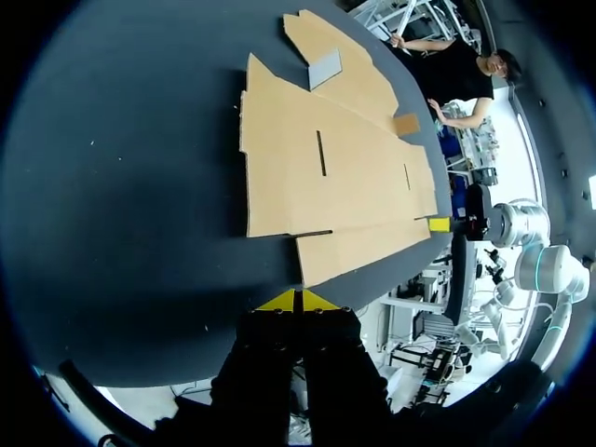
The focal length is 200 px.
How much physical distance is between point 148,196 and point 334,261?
0.469ft

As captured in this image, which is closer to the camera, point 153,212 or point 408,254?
point 153,212

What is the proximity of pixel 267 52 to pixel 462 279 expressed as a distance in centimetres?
142.5

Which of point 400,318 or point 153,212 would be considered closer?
point 153,212

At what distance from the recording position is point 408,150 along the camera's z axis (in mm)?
301

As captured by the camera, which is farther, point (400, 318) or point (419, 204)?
point (400, 318)

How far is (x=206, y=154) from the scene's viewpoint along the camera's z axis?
0.355ft

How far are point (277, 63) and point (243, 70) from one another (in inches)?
1.65

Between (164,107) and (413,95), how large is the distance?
2.168 ft

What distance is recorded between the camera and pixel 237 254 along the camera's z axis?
116 mm

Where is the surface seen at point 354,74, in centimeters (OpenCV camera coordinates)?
(8.1, -21.4, 22.7)

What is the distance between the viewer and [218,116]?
0.372ft

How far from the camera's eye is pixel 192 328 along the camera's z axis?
0.09 m

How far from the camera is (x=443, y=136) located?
3.19 metres

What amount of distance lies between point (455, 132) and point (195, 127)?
4.70 metres

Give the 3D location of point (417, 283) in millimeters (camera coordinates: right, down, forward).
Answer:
(1228, 674, 1708)

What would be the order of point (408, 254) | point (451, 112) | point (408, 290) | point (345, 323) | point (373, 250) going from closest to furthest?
point (345, 323) → point (373, 250) → point (408, 254) → point (408, 290) → point (451, 112)

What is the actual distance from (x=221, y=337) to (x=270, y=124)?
150 millimetres

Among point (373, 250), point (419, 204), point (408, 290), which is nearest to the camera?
point (373, 250)

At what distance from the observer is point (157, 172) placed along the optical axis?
0.09 m

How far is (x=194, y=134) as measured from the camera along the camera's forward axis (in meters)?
0.10

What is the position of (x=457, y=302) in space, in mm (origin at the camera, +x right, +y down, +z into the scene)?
(1051, 555, 906)

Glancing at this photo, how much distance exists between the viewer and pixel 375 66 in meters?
0.30
